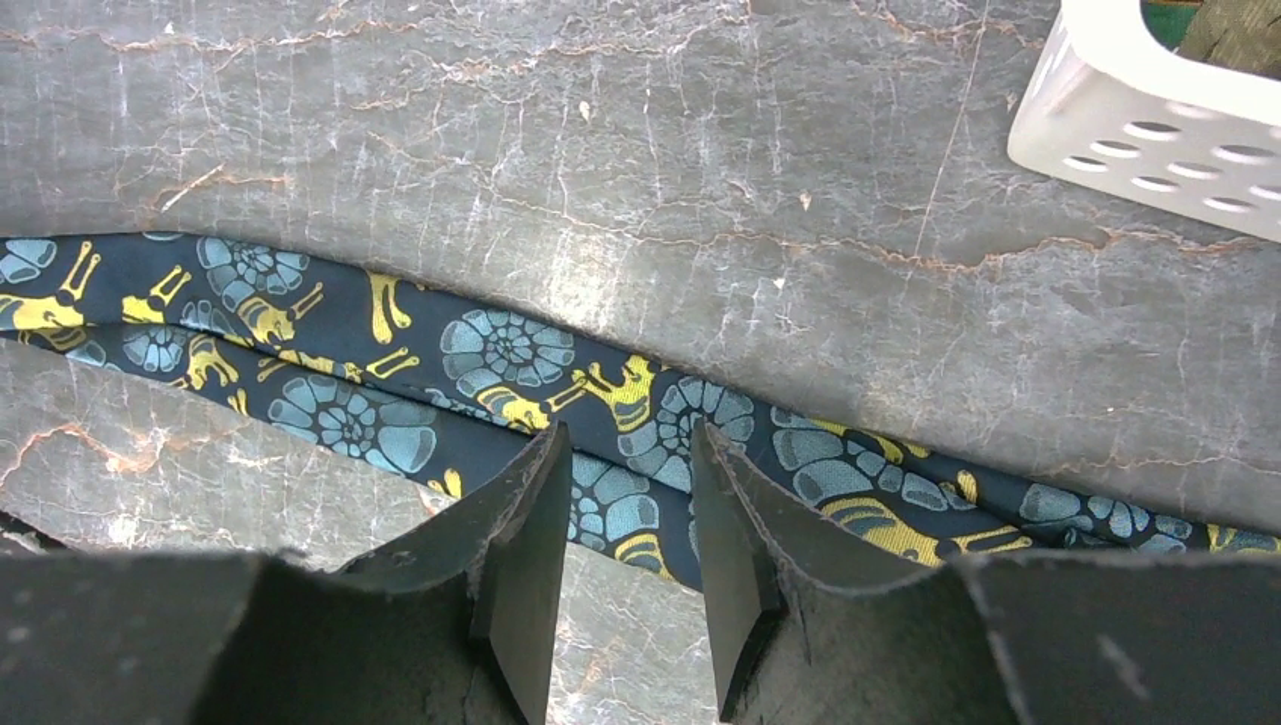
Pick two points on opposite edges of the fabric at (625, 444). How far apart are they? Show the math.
Actual span ≈ 6.0 cm
Edges: (595, 548), (650, 361)
Apparent span = √((650 - 595)² + (548 - 361)²) = 195 px
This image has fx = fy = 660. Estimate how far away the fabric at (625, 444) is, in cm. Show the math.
Distance = focal length · actual span / apparent span = 660 · 6.0 / 195 = 20.3 cm
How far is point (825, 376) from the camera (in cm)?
18.7
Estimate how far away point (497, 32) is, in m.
0.21
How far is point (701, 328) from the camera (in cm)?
19.5
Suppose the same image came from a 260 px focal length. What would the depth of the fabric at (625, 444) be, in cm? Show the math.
Distance = focal length · actual span / apparent span = 260 · 6.0 / 195 = 8.0 cm
